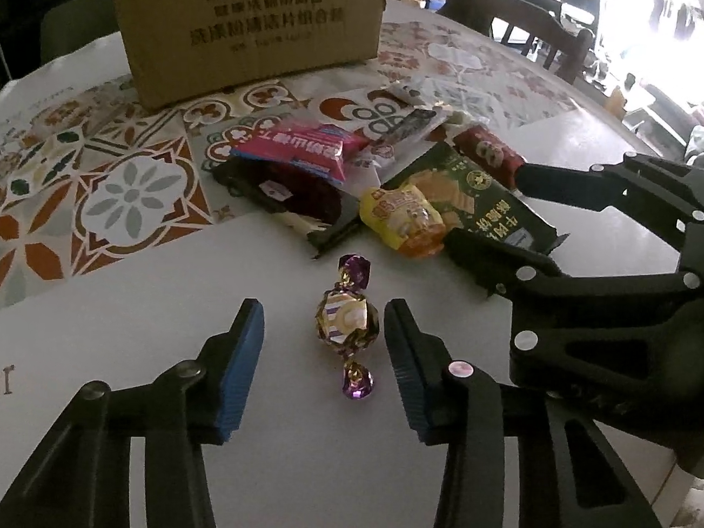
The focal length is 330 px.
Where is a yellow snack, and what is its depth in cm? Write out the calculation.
Pixel: (407, 222)
Endpoints: (374, 189), (439, 251)
Apparent size = √((439 - 374)² + (251 - 189)²) = 90 px
Real size ≈ 4.3 cm
Distance from the camera = focal length · real size / apparent size = 330 · 4.3 / 90 = 15.8 cm
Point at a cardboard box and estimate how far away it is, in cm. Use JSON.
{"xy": [235, 0], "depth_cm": 20.6}
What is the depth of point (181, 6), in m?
0.190
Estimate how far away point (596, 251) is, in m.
0.157
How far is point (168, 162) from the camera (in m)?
0.202
